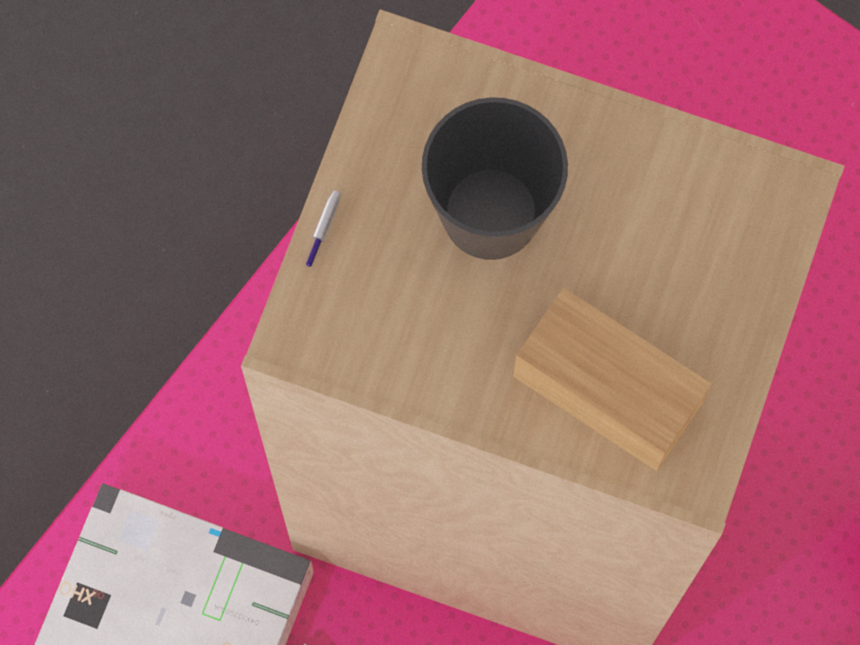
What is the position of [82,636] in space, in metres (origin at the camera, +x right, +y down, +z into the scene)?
(-0.283, 0.256, 2.092)

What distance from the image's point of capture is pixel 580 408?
1514mm

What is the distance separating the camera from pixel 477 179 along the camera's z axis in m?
1.575

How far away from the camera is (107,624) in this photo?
2.095m

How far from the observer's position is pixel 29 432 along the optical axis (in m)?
2.880

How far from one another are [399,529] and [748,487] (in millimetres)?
414

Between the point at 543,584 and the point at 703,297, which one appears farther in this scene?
the point at 543,584

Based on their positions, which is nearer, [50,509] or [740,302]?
[740,302]

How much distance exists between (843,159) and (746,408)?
0.767 metres

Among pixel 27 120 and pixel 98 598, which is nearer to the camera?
pixel 98 598

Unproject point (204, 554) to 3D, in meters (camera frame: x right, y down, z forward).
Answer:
(-0.185, 0.191, 2.110)

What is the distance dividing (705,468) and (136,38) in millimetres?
1611

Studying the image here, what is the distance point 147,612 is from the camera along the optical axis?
209.7 centimetres

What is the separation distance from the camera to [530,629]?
2124 millimetres

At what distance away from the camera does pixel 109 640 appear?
209.1 centimetres

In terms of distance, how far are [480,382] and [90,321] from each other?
4.692 ft

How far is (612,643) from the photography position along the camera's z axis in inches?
80.57
